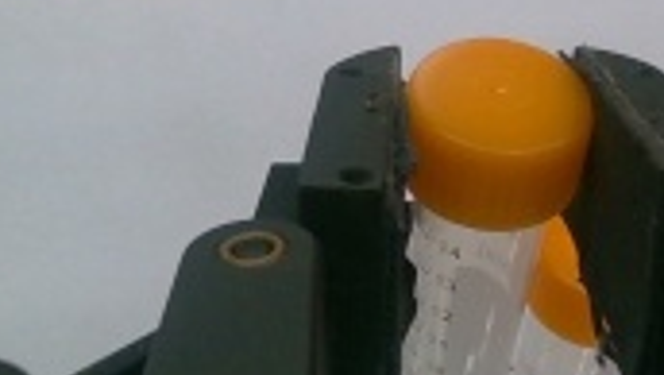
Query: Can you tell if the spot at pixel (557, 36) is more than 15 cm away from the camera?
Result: yes
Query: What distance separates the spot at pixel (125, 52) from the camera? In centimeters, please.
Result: about 35.2 cm
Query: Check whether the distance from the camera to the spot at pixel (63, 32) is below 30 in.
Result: yes
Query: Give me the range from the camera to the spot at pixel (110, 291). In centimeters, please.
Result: about 26.8 cm
